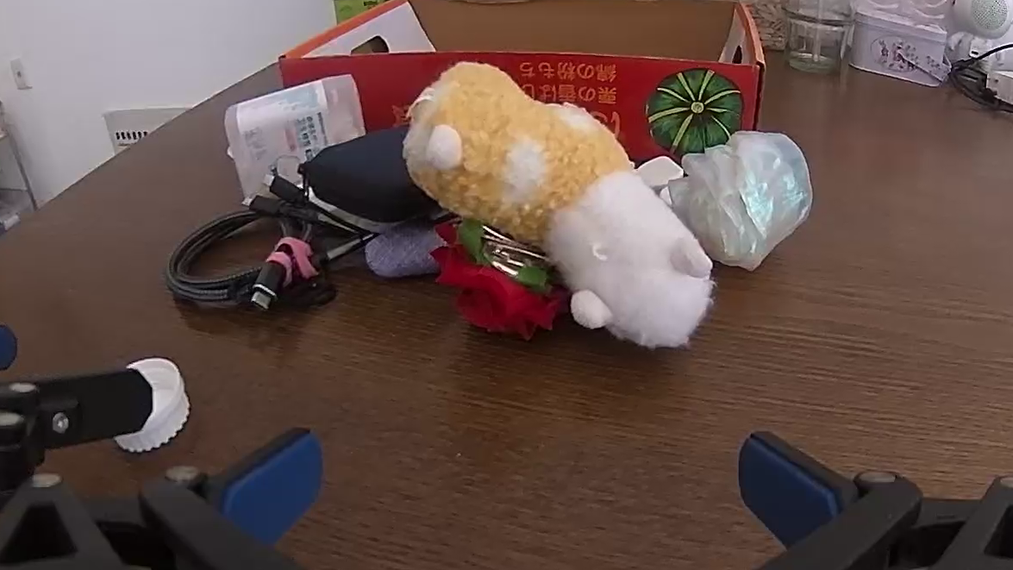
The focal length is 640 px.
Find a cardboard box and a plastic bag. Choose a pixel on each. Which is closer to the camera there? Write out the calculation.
Cardboard box: at (671, 72), depth ~ 35.9 cm
Plastic bag: at (743, 192), depth ~ 27.0 cm
Depths: 27.0 < 35.9
Closer to the camera: plastic bag
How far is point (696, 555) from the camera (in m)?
0.179
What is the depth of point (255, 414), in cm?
23.6
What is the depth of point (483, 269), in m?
0.249
